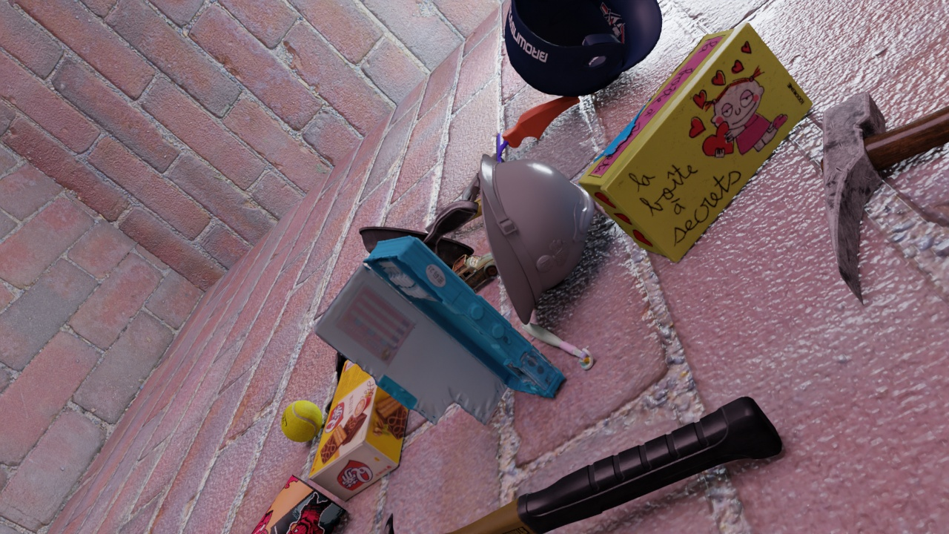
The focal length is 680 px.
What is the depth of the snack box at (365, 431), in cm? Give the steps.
Edge pixels: (374, 380), (337, 496)
Actual size across the view ~ 16.9 cm
Apparent size = sqrt((374 - 337)**2 + (496 - 380)**2) = 122 px
Distance = focal length * actual size / apparent size = 680 * 16.9 / 122 = 94.2 cm
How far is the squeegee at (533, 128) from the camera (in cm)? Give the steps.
Edge pixels: (500, 162), (575, 96)
Actual size across the view ~ 18.5 cm
Apparent size = sqrt((575 - 500)**2 + (162 - 96)**2) = 100 px
Distance = focal length * actual size / apparent size = 680 * 18.5 / 100 = 125.8 cm
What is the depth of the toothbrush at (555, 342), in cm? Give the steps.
Edge pixels: (527, 323), (593, 365)
Actual size across the view ~ 8.7 cm
Apparent size = sqrt((593 - 527)**2 + (365 - 323)**2) = 78 px
Distance = focal length * actual size / apparent size = 680 * 8.7 / 78 = 75.8 cm
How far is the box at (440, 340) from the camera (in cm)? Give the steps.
Edge pixels: (373, 250), (552, 397)
Actual size across the view ~ 23.4 cm
Apparent size = sqrt((552 - 373)**2 + (397 - 250)**2) = 232 px
Distance = focal length * actual size / apparent size = 680 * 23.4 / 232 = 68.6 cm
